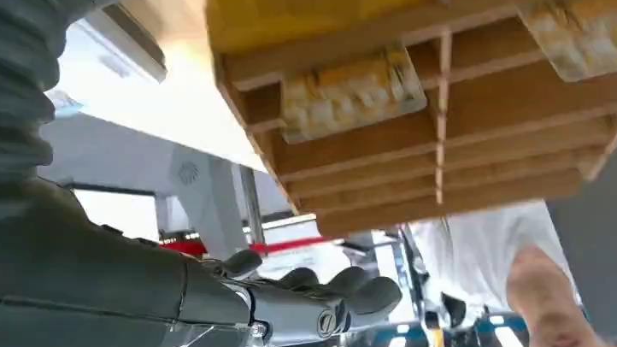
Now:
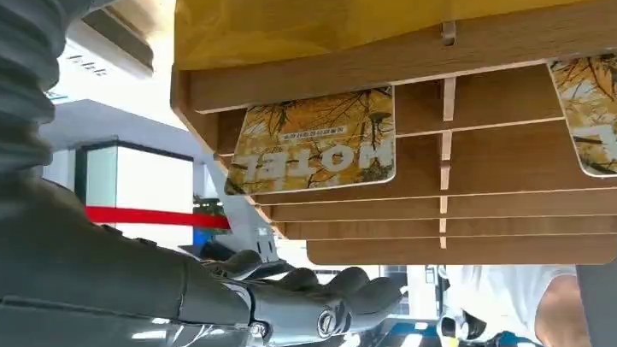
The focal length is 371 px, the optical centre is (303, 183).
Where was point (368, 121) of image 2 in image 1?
[393, 71]
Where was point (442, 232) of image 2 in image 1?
[438, 186]
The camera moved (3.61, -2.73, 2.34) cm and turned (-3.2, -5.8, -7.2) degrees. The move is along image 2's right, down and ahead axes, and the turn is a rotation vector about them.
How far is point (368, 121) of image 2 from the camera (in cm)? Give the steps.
Same point in image 1: (393, 71)
Lens distortion: small
Corrected for the turn = (393, 71) rotated by (3.2, 5.8, 7.2) degrees = (451, 59)
Parallax in x = 451 - 368 = 83 px
Pixels from centre = 451 - 303 = 148 px
Depth = (focal length × move right - pixels from centre × move ahead) / parallax = (371 × 3.61 - 148 × 2.34) / 83 = (1339.31 - 346.32) / 83 = 992.99 / 83 = 12.0 cm
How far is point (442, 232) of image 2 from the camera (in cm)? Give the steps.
Same point in image 1: (438, 186)
Lens distortion: small
Corrected for the turn = (438, 186) rotated by (3.2, 5.8, 7.2) degrees = (482, 185)
Parallax in y = 185 - 232 = -47 px
Pixels from centre = 185 - 183 = 2 px
Depth = (focal length × move down - pixels from centre × move ahead) / parallax = (371 × (-2.73) - 2 × 2.34) / (-47) = (-1012.83 - 4.68) / (-47) = -1017.51 / (-47) = 21.6 cm
